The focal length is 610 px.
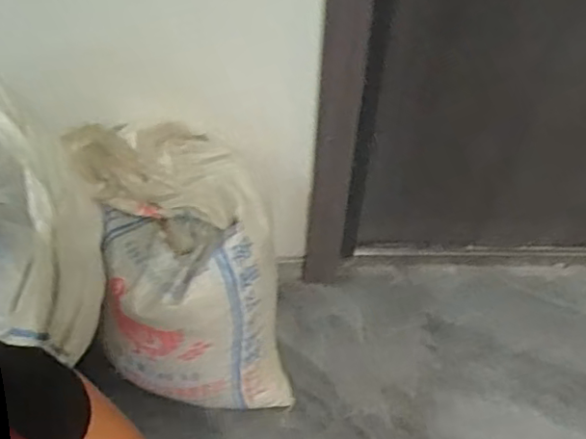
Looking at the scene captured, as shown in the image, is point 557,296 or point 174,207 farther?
point 557,296

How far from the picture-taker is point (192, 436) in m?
1.360

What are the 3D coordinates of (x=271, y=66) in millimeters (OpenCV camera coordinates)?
(-42, -294, 1179)

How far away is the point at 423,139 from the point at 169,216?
0.683m

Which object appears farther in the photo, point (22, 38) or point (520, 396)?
point (520, 396)

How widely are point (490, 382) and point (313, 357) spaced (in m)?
0.433

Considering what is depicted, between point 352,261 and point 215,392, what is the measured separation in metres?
0.563

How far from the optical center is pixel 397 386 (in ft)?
4.875

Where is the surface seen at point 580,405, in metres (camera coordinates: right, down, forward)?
(0.689, 0.446, 1.466)

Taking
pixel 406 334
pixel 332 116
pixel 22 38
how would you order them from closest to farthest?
pixel 22 38
pixel 332 116
pixel 406 334

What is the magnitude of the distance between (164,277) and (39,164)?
40.0 centimetres

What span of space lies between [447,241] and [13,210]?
1.191 meters

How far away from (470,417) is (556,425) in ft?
0.658

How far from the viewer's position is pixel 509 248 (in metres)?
1.711

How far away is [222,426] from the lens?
1.394m

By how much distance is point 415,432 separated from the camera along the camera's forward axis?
55.87 inches

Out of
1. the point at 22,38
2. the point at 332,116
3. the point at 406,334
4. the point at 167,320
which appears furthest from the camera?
the point at 406,334

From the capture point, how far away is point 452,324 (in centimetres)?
159.7

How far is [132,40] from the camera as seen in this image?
958mm

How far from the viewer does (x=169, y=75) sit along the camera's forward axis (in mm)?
1021

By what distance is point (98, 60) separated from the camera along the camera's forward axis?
97.6 centimetres

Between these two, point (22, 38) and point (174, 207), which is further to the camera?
point (174, 207)

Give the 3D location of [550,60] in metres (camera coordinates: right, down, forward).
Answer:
(0.558, -0.345, 1.326)
